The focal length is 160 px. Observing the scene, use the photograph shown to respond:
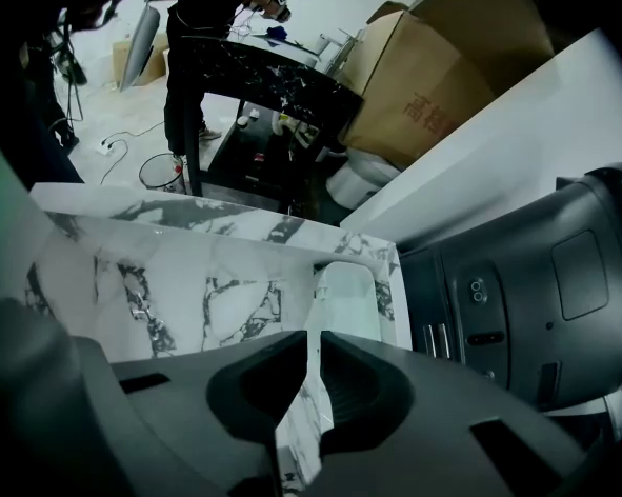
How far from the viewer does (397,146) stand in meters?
0.47

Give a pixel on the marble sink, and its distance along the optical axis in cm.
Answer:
(192, 292), 21.2 cm

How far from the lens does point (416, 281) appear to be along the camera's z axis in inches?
16.29

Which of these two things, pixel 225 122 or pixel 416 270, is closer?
pixel 416 270

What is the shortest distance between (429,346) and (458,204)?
0.50 meters

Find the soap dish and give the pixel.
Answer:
(353, 301)

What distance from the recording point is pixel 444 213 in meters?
0.50

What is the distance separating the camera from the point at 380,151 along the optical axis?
0.50 metres

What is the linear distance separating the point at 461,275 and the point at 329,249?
397 millimetres

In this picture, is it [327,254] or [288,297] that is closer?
[327,254]

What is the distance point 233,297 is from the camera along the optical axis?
9.46 inches

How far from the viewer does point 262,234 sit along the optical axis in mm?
121

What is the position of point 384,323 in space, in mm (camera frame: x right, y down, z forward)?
(85, 87, 163)

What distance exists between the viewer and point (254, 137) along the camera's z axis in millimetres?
767

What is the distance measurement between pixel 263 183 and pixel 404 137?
59.3 cm

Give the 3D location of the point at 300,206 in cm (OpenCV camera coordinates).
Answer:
(-5.7, -22.3, 83.7)

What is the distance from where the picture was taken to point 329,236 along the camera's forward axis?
0.15 m

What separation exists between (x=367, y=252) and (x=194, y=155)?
0.69 meters

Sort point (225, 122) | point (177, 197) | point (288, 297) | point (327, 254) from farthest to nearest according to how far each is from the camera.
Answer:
point (225, 122) → point (288, 297) → point (327, 254) → point (177, 197)
